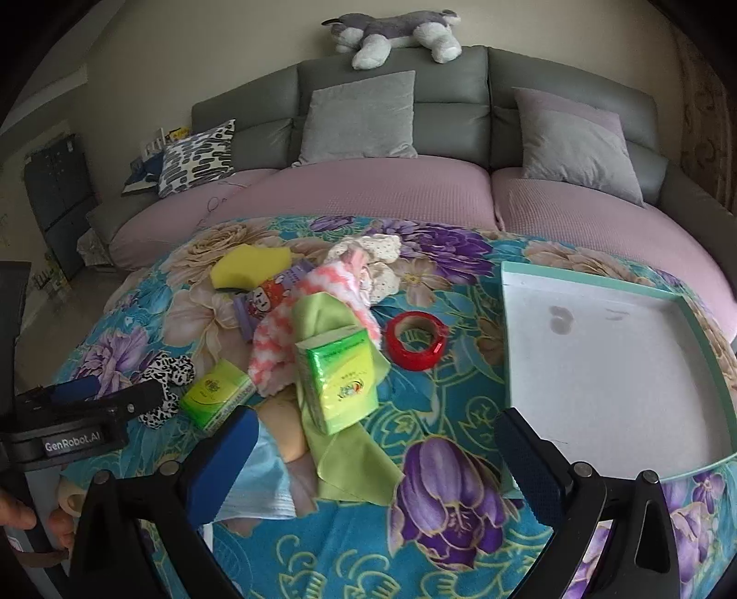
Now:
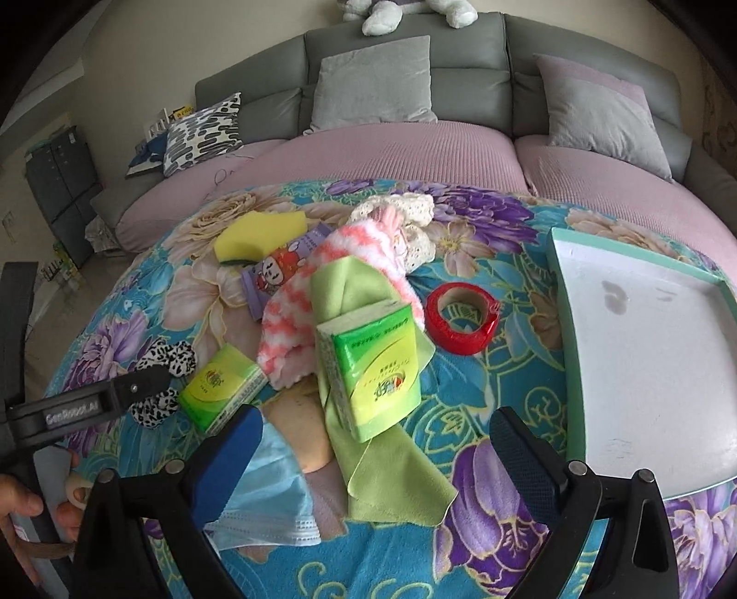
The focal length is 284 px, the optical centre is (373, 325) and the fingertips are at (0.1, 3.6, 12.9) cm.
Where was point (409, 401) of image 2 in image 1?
[368, 405]
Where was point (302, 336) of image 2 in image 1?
[285, 354]
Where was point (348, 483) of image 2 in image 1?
[318, 467]
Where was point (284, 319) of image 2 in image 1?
[271, 340]
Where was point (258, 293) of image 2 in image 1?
[249, 318]
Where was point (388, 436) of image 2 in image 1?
[350, 431]
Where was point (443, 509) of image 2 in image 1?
[393, 492]
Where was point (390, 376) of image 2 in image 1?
[350, 382]
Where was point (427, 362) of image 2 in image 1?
[384, 375]
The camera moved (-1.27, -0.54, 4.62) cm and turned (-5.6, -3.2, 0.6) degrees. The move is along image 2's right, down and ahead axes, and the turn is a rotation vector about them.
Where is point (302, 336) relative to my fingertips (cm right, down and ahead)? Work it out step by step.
Match in image 1: (285, 354)
Lens distortion: too large to triangulate
Depth by eye: about 18.6 cm
Right of the camera: about -4.8 cm
Down from the camera: about 0.8 cm
From the fingertips = (right, down, depth) - fingertips = (-4.8, 0.8, 18.6) - (0.1, 3.6, 12.9) = (-4.9, -2.8, 5.7) cm
Would the fingertips close on that exact spot? no
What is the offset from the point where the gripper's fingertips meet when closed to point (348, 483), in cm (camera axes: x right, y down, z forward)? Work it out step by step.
Match in image 1: (318, 467)
Lens distortion: large, but it mostly cancels out here
Corrected for the turn = (318, 467) rotated by (5.6, 3.2, -0.6) degrees = (338, 433)
Disparity in y = 433 - 483 = -50 px
Pixels from centre = 433 - 325 = 108 px
Depth = (focal length * move down - pixels from centre * move ahead) / disparity = (284 * (-0.54) - 108 * 4.62) / (-50) = (-153.36 - 498.96) / (-50) = -652.32 / (-50) = 13.0 cm
Right of the camera: about -1.3 cm
Down from the camera: about 8.2 cm
From the fingertips = (right, down, depth) - fingertips = (-1.3, 8.2, 13.0) - (0.1, 3.6, 12.9) = (-1.4, 4.6, 0.1) cm
Would the fingertips close on that exact spot? no
